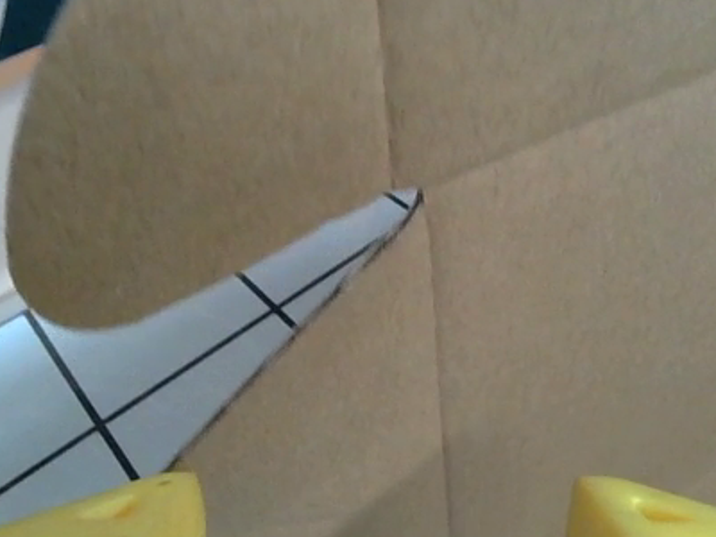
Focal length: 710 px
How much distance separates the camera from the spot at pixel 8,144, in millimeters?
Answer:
I'd estimate 379 mm.
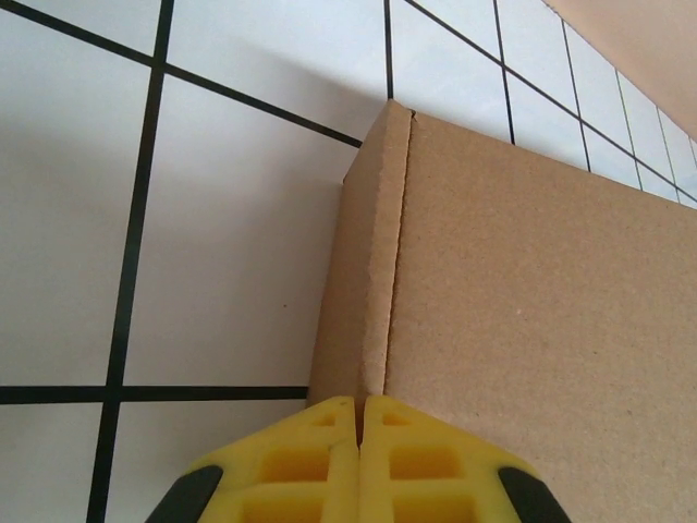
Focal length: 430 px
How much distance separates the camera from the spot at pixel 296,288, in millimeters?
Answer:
I'd estimate 148 mm.
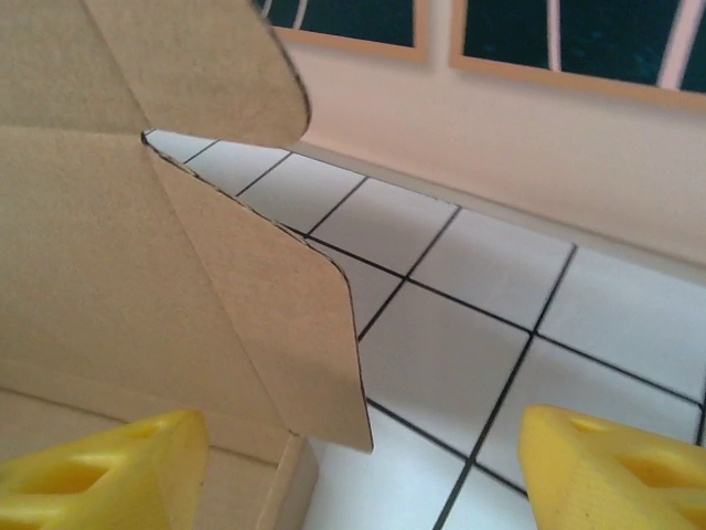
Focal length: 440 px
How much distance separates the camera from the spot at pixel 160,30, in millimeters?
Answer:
I'd estimate 72 mm.
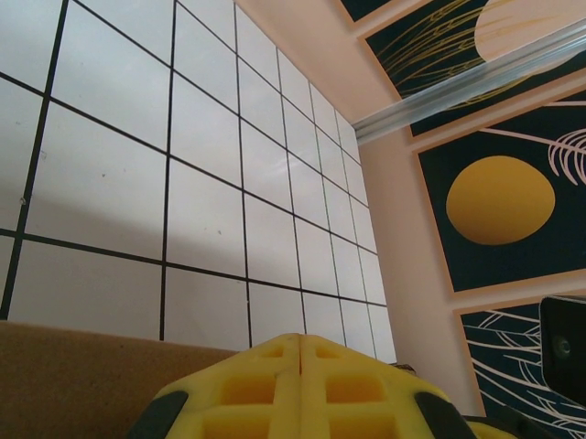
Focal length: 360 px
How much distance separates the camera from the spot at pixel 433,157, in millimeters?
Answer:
I'd estimate 769 mm.
